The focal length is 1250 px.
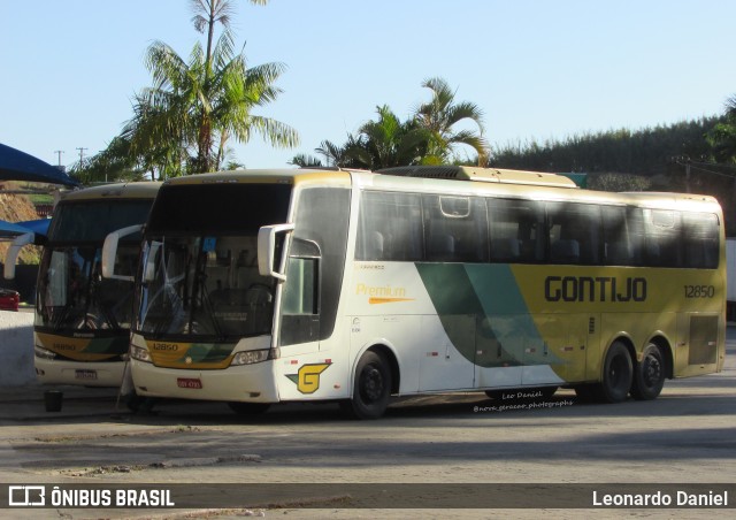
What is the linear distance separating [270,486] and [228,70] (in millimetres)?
17591

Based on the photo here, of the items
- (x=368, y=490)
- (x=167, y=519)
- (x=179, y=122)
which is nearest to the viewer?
(x=167, y=519)

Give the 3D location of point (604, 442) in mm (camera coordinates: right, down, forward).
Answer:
(2942, 2269, 15586)

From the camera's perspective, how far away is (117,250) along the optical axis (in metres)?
19.6

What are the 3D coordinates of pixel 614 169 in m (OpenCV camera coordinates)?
(15.69, -5.74, 79.62)

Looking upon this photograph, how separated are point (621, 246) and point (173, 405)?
8.41 m

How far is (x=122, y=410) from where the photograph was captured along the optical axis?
746 inches

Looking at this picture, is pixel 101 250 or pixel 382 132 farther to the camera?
pixel 382 132

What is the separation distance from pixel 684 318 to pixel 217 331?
35.9 feet

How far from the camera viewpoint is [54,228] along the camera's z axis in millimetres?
20062

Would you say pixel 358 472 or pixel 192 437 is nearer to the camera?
pixel 358 472

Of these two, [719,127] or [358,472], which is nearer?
[358,472]

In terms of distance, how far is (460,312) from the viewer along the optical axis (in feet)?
63.1

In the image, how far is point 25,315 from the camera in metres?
22.4

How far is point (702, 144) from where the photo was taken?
73.2 meters

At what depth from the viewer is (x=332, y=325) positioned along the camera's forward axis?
55.8 ft

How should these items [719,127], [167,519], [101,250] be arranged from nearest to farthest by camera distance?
1. [167,519]
2. [101,250]
3. [719,127]

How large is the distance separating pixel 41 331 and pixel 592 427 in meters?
8.52

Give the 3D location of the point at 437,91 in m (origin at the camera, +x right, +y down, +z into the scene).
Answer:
(1.84, -4.45, 33.09)

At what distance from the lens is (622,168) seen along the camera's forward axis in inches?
3130

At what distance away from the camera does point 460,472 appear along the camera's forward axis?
41.1 feet

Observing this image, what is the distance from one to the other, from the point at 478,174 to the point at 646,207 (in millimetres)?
4407

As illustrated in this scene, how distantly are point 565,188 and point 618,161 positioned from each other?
59.7m
